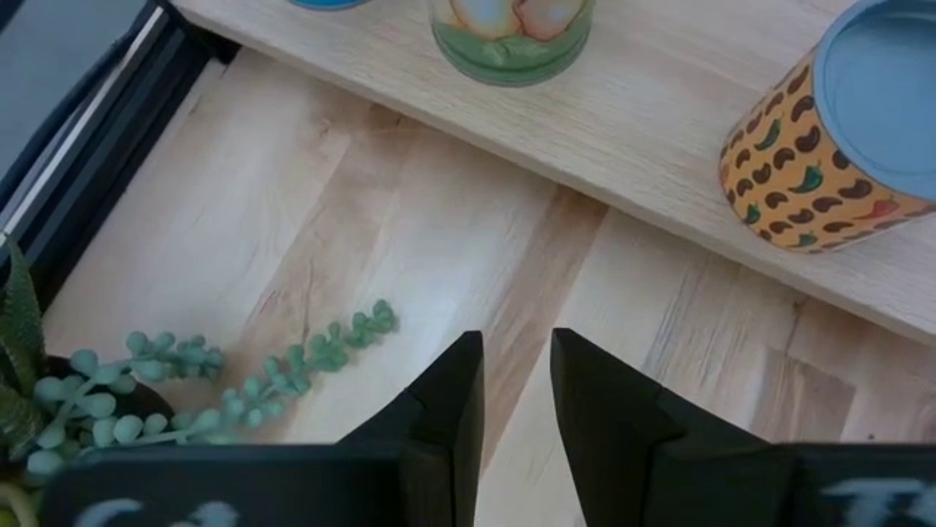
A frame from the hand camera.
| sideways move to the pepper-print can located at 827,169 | right: 8.9 cm |
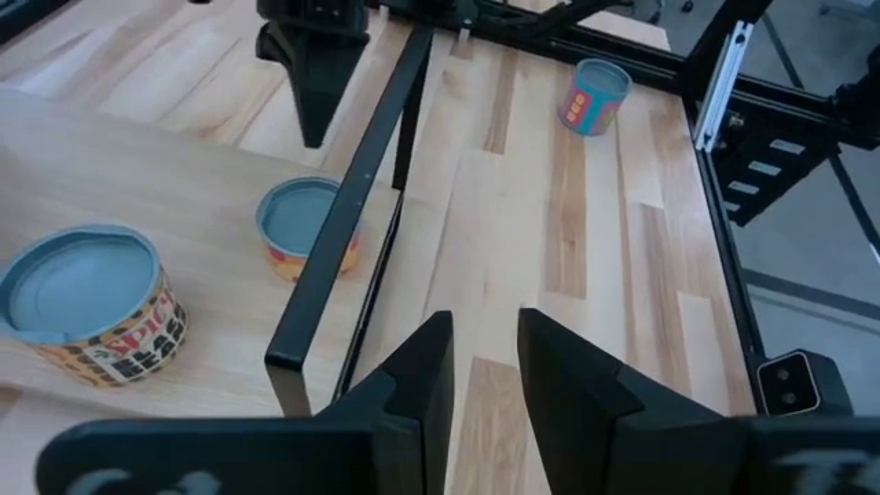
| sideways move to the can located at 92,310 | left: 17.3 cm |
